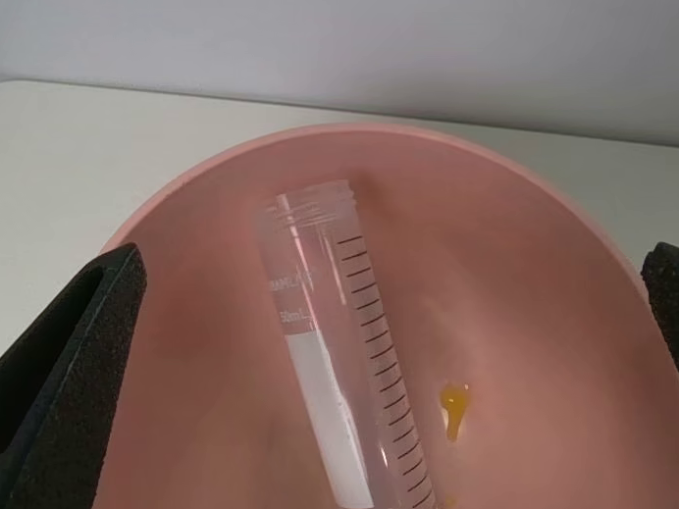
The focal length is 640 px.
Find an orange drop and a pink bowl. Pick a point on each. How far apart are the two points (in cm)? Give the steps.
Orange drop: at (456, 404), depth ≈ 21.2 cm
Pink bowl: at (586, 258), depth ≈ 16.9 cm
Offset in the image plane ≈ 5.4 cm
Depth offset = 21.2 - 16.9 = 4.3 cm
Total distance = √(offset in the image plane² + depth offset²) = √(5.4² + 4.3²) = 6.9 cm
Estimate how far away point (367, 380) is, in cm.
17.0
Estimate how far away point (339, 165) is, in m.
0.182
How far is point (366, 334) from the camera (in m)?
0.172
